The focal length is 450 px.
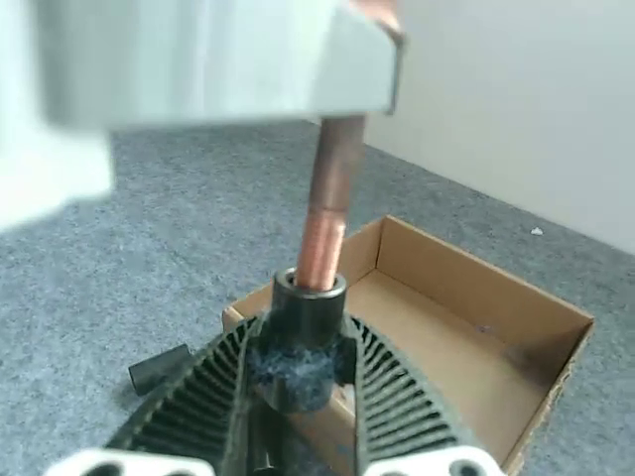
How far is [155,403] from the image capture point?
8.6 centimetres

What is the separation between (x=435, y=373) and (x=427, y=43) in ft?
1.11

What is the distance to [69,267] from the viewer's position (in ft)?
1.12

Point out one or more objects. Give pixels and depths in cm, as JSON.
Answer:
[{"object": "bolt", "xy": [326, 198], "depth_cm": 10.1}, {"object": "black sleeve", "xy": [309, 298], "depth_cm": 10.2}]

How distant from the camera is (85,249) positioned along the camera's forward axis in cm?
35.9

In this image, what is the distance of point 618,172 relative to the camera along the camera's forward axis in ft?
1.27

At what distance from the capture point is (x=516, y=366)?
0.947ft

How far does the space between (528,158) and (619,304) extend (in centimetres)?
15.9

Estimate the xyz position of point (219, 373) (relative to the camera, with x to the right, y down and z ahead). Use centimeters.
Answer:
(-2.3, 2.9, 9.6)

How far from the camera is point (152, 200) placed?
0.42m

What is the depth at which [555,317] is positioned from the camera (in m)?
0.27

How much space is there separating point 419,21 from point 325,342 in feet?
1.43

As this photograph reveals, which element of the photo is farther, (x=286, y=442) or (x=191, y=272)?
(x=191, y=272)

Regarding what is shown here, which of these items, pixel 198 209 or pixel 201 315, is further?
pixel 198 209

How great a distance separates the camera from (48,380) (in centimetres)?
26.0

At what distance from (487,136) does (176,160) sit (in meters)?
0.33

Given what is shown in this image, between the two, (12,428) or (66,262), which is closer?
(12,428)

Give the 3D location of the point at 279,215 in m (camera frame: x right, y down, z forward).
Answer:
(-0.046, -0.021, 0.418)
